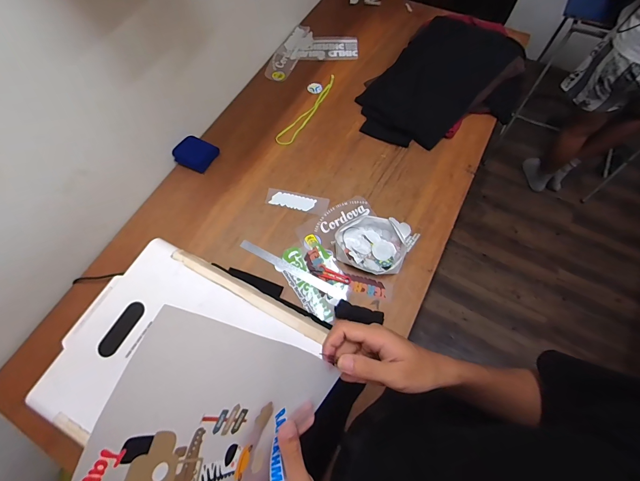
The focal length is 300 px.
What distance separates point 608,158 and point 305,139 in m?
1.96

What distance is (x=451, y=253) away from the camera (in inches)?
68.97

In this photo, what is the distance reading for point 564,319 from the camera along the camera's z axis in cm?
158.0

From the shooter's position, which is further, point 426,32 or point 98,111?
point 426,32

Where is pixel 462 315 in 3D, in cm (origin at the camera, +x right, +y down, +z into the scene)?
(73.6, 38.7, 157.5)

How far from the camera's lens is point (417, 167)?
1.00 m

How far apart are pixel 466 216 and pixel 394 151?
1.01m

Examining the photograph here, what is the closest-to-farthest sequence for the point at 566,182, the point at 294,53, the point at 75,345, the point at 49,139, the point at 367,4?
1. the point at 75,345
2. the point at 49,139
3. the point at 294,53
4. the point at 367,4
5. the point at 566,182

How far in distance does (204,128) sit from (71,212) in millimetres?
488

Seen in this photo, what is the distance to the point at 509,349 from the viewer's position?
1528 millimetres

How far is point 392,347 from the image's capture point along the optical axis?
1.017ft

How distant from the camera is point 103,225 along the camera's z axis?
3.039 feet

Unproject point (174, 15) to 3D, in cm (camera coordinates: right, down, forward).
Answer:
(-39.3, -60.7, 82.4)

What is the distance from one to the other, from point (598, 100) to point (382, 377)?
167.8cm

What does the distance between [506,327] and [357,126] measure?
4.253 ft

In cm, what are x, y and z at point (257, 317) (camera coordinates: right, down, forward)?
(-13.6, 16.8, 66.4)

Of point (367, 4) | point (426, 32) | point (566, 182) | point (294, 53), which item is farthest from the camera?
point (566, 182)

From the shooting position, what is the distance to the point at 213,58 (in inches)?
39.51

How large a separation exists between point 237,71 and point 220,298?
87.3 centimetres

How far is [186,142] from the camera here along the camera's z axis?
1045mm

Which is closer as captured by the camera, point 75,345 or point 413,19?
point 75,345

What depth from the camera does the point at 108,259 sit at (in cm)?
92.7

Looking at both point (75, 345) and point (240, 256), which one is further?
point (240, 256)
